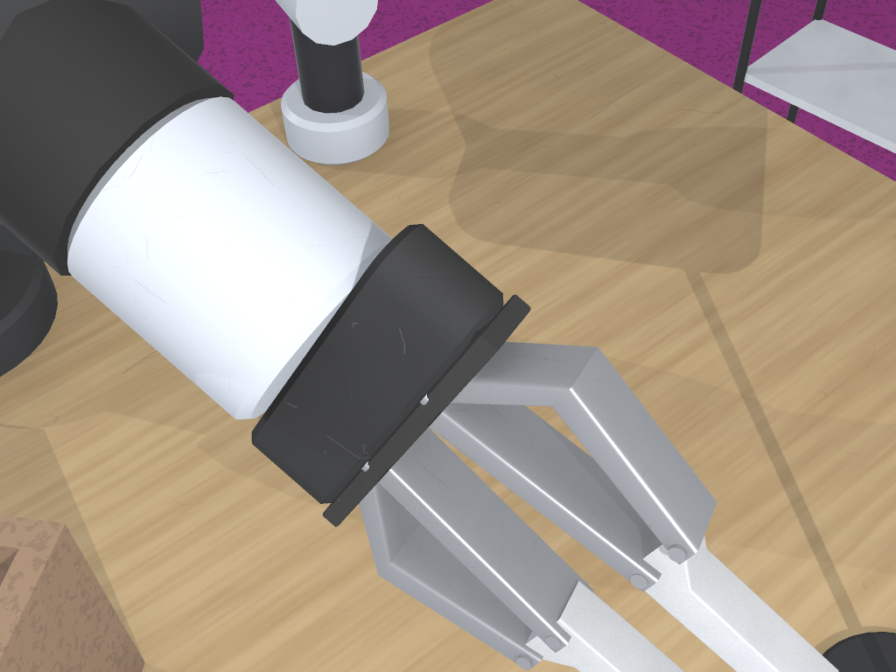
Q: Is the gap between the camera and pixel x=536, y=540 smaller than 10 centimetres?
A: no
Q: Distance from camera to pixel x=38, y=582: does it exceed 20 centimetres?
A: yes
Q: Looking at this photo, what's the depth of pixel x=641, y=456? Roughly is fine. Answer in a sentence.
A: Pixel x=641, y=456 has a depth from the camera of 25 centimetres.
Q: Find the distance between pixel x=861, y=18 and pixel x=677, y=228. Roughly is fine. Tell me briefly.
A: Straight-line distance, pixel x=861, y=18 to pixel x=677, y=228: 216 centimetres.
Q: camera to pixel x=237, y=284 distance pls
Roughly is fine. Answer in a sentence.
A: Pixel x=237, y=284 sits 25 centimetres from the camera.
